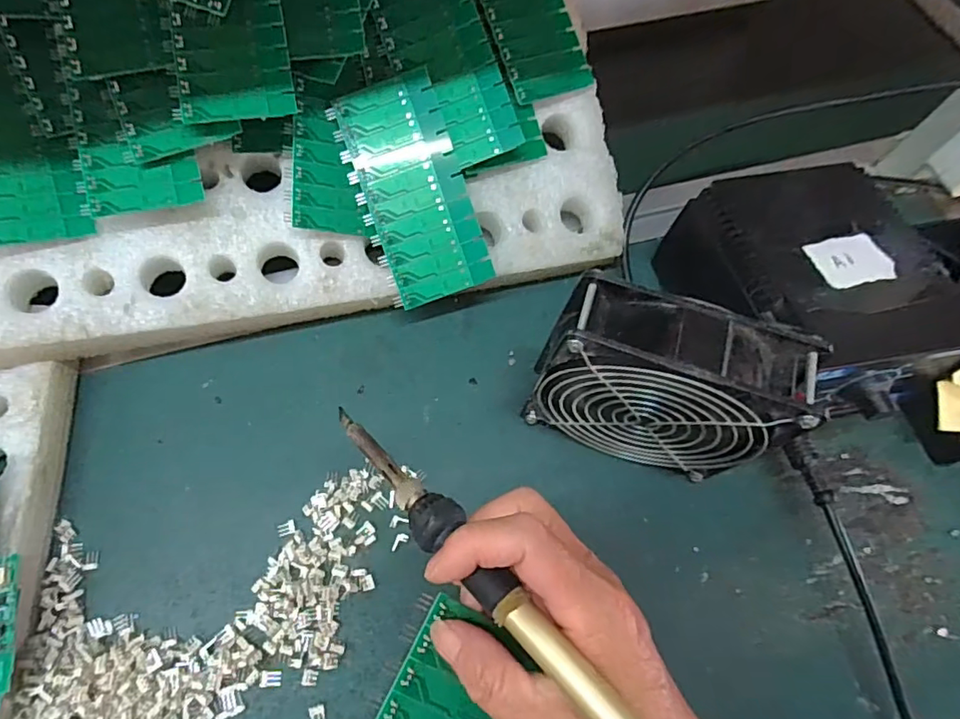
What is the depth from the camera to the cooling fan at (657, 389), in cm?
30.5
